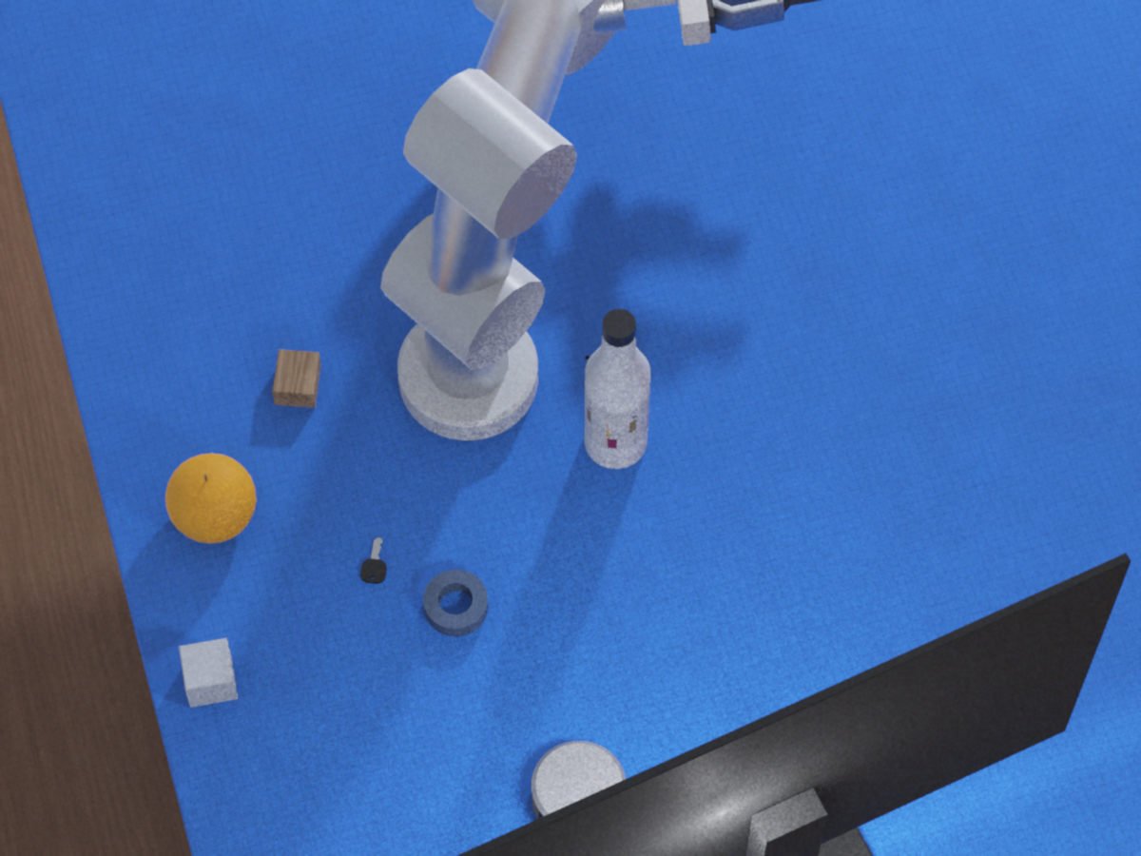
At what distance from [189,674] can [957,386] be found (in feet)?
2.58

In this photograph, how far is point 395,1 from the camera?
3.18 metres

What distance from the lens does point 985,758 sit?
2.66 m

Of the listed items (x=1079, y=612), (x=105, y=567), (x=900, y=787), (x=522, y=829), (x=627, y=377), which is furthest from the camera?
(x=105, y=567)

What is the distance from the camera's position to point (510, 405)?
2.93m

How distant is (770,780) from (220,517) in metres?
0.66

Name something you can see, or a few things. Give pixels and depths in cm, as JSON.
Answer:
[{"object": "cube", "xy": [208, 672], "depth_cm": 279.8}]

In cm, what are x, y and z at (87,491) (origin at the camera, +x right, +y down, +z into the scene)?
(-57.5, 7.5, 369.0)

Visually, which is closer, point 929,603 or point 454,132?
point 454,132

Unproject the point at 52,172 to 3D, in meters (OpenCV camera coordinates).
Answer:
(-0.517, -0.255, 3.089)

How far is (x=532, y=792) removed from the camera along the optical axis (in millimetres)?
2758

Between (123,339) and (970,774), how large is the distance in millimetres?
929

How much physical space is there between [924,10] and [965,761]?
0.89 meters

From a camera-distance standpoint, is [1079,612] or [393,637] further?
[393,637]

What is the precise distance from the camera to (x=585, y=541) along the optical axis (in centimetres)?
290.5

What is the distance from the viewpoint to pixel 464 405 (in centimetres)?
293.1

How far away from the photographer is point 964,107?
10.250 ft

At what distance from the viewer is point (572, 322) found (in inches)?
118.56
